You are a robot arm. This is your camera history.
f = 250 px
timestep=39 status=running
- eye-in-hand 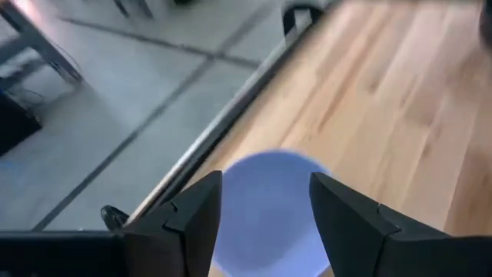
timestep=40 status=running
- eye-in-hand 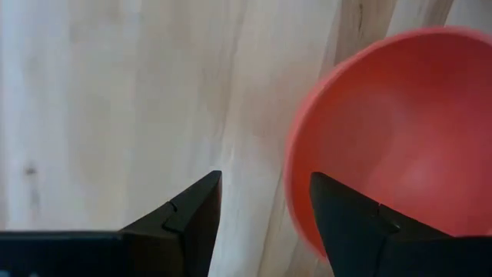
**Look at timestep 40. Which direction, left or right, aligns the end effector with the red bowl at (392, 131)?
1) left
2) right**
2)

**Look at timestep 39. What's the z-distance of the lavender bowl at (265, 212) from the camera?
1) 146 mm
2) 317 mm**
2)

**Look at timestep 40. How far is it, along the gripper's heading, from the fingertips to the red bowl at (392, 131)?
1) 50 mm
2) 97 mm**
2)

